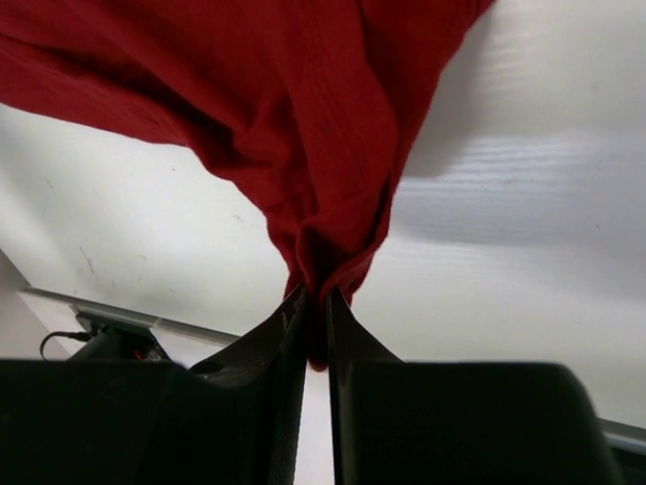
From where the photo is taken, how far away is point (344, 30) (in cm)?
15.1

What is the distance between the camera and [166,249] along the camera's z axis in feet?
1.17

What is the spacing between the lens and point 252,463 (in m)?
0.07

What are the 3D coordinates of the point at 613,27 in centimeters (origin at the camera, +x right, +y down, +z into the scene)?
(9.1, -6.7, 12.4)

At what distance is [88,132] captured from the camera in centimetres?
31.1

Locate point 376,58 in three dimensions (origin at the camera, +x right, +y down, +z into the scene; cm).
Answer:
(2.0, -6.9, 15.3)

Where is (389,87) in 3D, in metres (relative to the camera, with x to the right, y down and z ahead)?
(0.026, -0.059, 0.156)

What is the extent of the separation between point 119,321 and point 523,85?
0.51 m

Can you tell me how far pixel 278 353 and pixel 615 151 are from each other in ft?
0.46

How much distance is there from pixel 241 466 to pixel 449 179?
0.497 ft

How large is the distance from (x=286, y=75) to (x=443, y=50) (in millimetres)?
64

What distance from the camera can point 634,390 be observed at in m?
0.20

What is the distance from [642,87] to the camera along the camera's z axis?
12.8cm

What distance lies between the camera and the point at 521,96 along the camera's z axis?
0.15 m

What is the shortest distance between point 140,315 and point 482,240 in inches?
16.53

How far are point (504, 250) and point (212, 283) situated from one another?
0.796 feet

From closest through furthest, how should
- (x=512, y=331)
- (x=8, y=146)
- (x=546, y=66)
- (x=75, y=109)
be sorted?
(x=546, y=66), (x=512, y=331), (x=75, y=109), (x=8, y=146)

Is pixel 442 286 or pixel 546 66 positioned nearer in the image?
pixel 546 66

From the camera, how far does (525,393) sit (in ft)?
0.10

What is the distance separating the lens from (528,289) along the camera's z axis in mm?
194

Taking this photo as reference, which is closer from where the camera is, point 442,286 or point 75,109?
point 442,286

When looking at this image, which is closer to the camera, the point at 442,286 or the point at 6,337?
the point at 442,286

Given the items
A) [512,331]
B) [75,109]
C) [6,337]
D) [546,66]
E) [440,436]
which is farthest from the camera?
[6,337]
